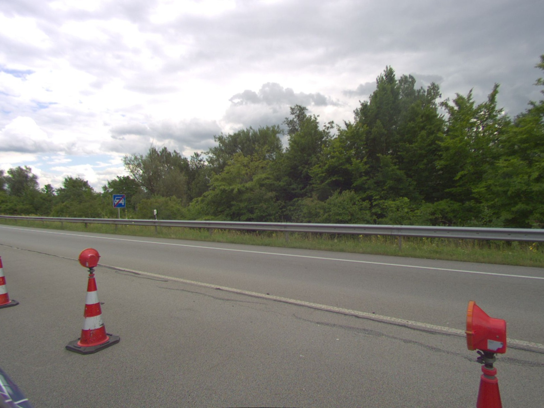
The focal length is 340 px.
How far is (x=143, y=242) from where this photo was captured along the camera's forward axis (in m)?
14.2

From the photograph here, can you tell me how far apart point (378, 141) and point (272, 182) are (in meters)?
6.14

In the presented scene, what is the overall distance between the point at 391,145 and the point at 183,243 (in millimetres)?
11678

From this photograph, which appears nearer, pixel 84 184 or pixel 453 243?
pixel 453 243

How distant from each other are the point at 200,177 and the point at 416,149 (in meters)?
56.9

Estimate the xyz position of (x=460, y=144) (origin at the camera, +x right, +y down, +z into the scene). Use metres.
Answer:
(7.71, -2.39, 14.14)

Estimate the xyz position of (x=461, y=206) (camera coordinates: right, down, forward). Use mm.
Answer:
(8164, 95, 14837)

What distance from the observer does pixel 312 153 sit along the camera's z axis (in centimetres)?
2106

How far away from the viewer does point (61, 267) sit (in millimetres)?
8470

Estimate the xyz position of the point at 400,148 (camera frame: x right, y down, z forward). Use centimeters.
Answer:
(656, -277, 1755)

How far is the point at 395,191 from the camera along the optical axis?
19.4 metres

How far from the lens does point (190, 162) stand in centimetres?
7700

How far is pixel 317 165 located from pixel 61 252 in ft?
46.5

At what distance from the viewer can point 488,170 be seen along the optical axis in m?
14.3

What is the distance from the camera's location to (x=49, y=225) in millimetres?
25267

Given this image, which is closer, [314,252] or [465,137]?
[314,252]

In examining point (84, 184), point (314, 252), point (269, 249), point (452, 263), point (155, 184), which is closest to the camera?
point (452, 263)

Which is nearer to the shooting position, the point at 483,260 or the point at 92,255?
the point at 483,260

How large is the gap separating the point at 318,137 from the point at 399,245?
9.91 metres

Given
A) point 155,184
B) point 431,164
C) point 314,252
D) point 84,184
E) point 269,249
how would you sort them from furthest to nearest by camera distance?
point 84,184
point 155,184
point 431,164
point 269,249
point 314,252

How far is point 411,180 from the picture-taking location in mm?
15842

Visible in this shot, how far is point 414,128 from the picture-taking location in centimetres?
1683

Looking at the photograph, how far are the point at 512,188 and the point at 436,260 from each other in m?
6.10
